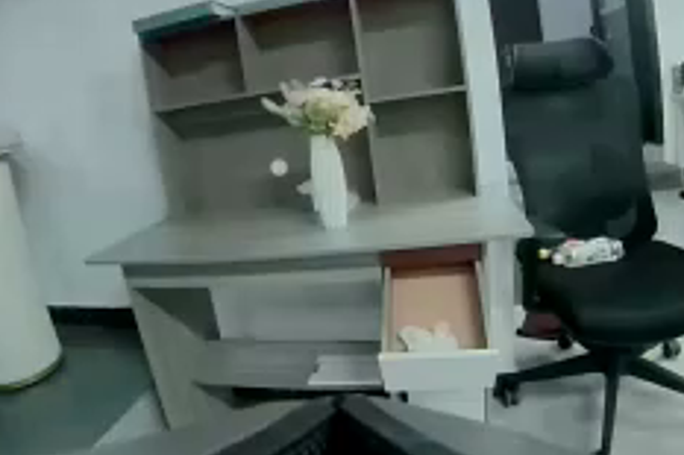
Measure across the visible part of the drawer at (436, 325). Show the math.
True size ≈ 19.7 cm
Edges: (383, 325), (485, 325)
Apparent size = 485 − 383 = 102 px
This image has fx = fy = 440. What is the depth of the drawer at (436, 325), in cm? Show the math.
Depth = focal length × true size ÷ apparent size = 440 × 19.7 ÷ 102 = 85.0 cm
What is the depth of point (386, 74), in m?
1.171
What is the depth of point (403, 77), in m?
1.165
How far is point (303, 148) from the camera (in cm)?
126.6
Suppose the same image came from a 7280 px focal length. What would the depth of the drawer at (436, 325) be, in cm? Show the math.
Depth = focal length × true size ÷ apparent size = 7280 × 19.7 ÷ 102 = 1406.0 cm
